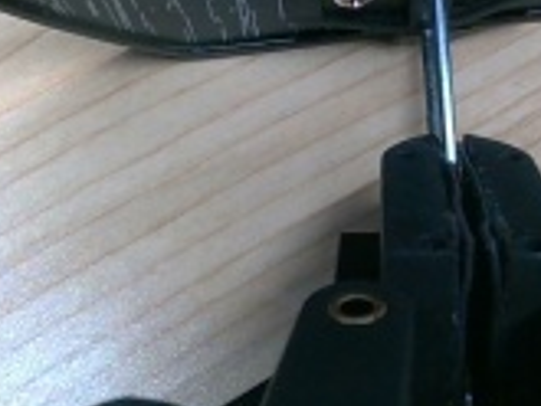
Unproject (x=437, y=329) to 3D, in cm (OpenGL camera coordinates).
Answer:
(1.8, -1.3, -7.5)

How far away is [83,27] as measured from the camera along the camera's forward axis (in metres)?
0.10

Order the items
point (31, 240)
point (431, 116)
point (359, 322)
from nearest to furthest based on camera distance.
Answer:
point (359, 322) → point (431, 116) → point (31, 240)

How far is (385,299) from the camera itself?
0.233 ft

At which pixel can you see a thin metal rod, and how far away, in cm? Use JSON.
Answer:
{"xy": [437, 60], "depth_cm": 9.4}

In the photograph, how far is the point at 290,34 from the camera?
0.13 metres

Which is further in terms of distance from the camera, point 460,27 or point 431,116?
point 460,27

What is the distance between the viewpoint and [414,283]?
0.07 metres

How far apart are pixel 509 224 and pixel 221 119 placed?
6.5cm

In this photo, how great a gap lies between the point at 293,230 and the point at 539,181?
4.4 cm

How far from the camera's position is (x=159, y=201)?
121 mm

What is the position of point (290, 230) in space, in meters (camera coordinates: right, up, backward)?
(0.004, -0.004, -0.116)

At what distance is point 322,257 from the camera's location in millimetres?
113

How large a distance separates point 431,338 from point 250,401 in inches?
0.78

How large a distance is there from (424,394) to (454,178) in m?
0.03

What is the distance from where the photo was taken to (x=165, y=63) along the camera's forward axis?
136mm

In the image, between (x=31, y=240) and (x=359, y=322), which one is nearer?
(x=359, y=322)

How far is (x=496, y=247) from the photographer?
0.07m
